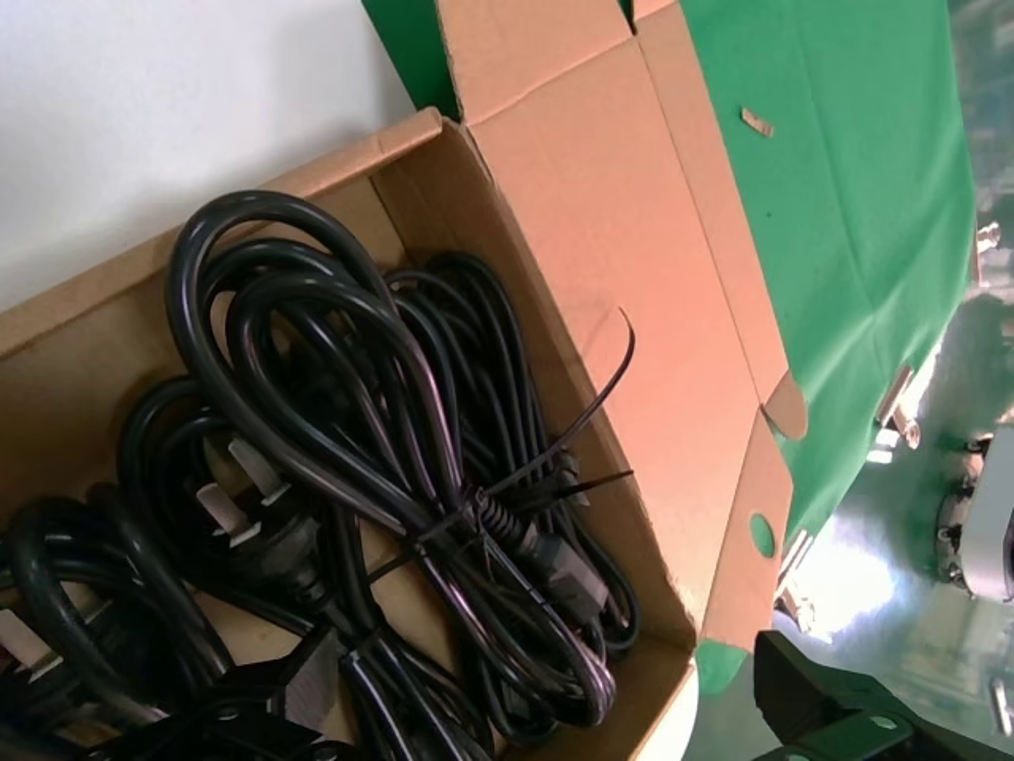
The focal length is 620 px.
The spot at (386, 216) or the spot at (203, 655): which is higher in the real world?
The spot at (203, 655)
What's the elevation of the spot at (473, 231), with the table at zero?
3.7 cm
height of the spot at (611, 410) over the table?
5.3 cm
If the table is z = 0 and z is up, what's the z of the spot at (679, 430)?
3.7 cm
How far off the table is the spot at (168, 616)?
3.9 cm
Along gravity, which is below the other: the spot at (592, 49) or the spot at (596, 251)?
The spot at (592, 49)
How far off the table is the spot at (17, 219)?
0.0 cm
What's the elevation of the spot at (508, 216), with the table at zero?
5.1 cm
